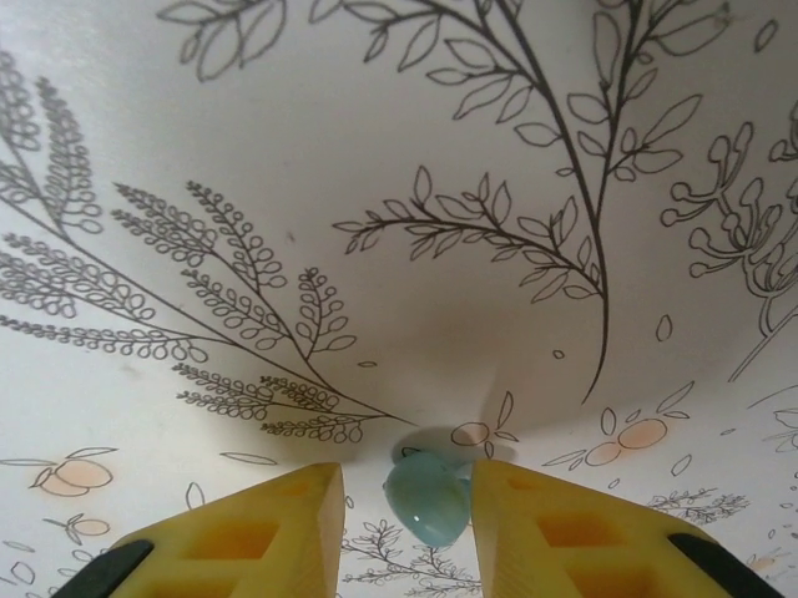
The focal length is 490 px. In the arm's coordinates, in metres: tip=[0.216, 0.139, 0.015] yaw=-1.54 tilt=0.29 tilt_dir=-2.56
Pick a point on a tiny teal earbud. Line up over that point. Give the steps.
Tiny teal earbud: pixel (428, 497)
Where the gripper would land: (407, 479)
Offset right in the picture ≈ 0.003 m
Offset up in the picture ≈ -0.003 m
Picture right, in the arm's axes = (cos(yaw), sin(yaw)) = (cos(-1.54), sin(-1.54)) = (0.031, -1.000)
Picture up, in the arm's axes = (-sin(yaw), cos(yaw)) = (1.000, 0.031)
Move = offset right × picture right + offset up × picture up = 0.003 × (0.031, -1.000) + (-0.003) × (1.000, 0.031) = (-0.003, -0.003) m
Goal = tip + move = (0.216, 0.139) + (-0.003, -0.003) = (0.213, 0.136) m
Length of the move = √((-0.003)² + (-0.003)²) = 0.004 m
Already lined up (within 0.02 m)? 0.004 < 0.02, so yes
